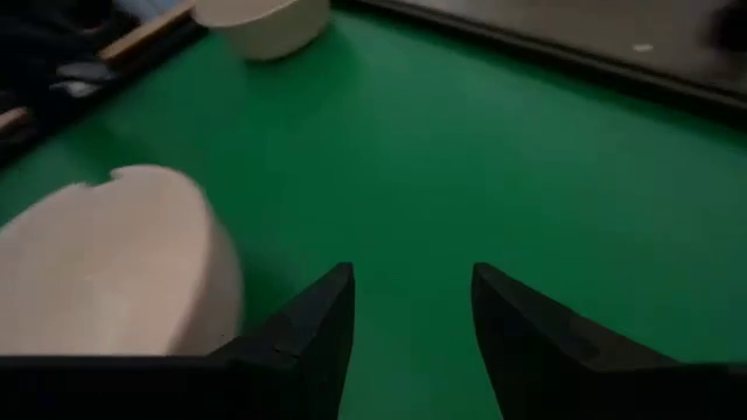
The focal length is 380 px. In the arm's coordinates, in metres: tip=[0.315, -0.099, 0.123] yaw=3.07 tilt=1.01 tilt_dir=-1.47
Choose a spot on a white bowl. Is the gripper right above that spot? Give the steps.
White bowl: at (118, 257)
Where the gripper would land: (459, 376)
Offset right in the picture ≈ -0.203 m
Offset up in the picture ≈ 0.070 m
Picture right, in the arm's axes = (cos(yaw), sin(yaw)) = (cos(3.07), sin(3.07)) = (-0.997, 0.072)
Picture up, in the arm's axes = (-sin(yaw), cos(yaw)) = (-0.072, -0.997)
Move = offset right × picture right + offset up × picture up = -0.203 × (-0.997, 0.072) + 0.070 × (-0.072, -0.997) = (0.197, -0.084) m
Target = tip + move = (0.315, -0.099) + (0.197, -0.084) = (0.512, -0.183) m
Distance to move = √(0.197² + (-0.084)²) = 0.214 m
Lined up (within 0.02 m)? 0.214 ≥ 0.02, so no
